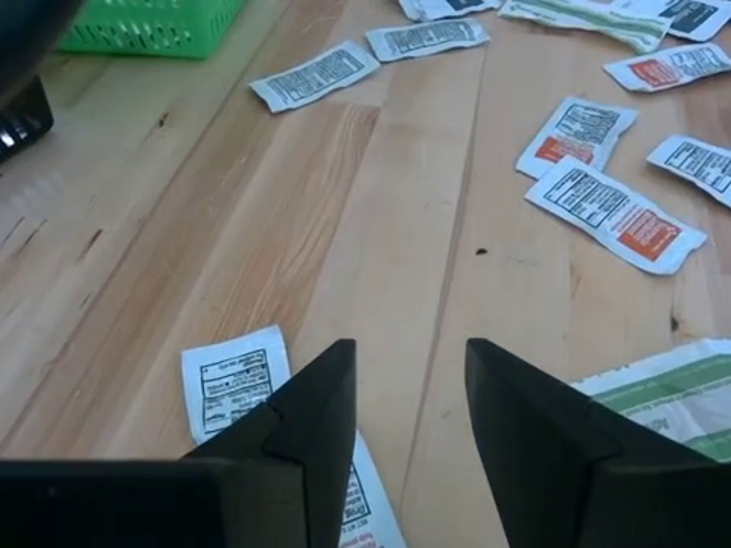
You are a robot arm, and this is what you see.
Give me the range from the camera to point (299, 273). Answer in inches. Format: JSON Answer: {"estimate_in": 7.2}
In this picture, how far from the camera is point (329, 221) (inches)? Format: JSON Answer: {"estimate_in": 7.7}
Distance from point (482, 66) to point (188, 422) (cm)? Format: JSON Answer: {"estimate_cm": 21.9}
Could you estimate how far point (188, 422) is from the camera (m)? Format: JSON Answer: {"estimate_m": 0.150}
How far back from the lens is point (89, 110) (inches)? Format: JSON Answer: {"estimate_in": 9.9}
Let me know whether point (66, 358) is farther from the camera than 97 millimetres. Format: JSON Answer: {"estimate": true}
